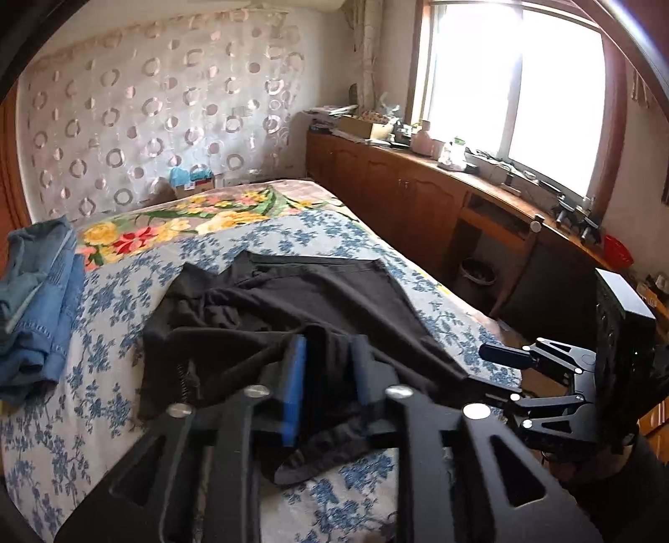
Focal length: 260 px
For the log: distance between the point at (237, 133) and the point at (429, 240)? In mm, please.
approx. 1553 mm
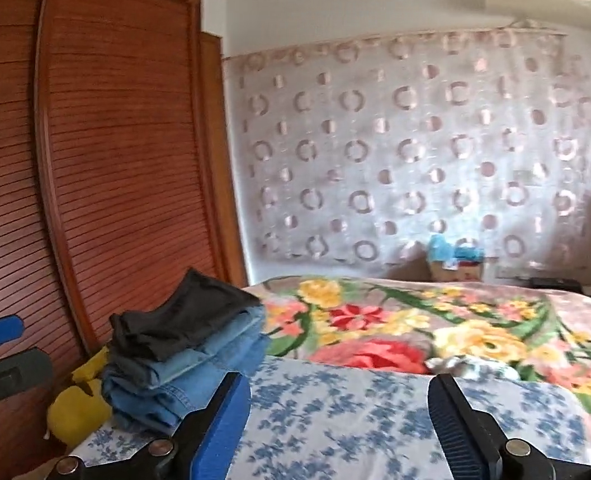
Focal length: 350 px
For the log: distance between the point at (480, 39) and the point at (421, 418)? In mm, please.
approx. 2055 mm
